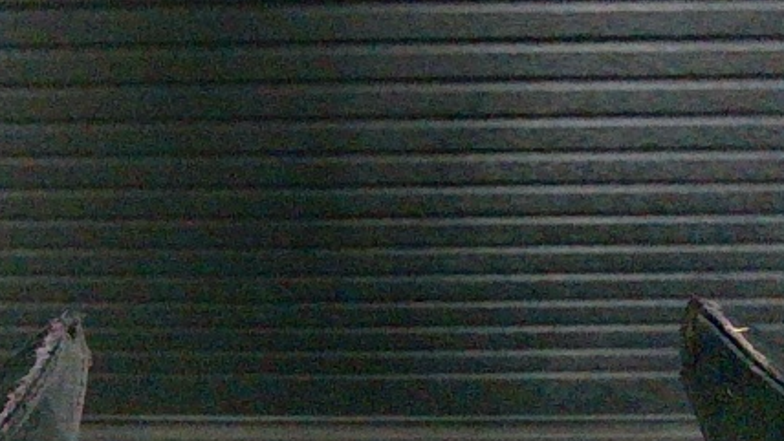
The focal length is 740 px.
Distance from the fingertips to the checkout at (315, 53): 0.29 m.
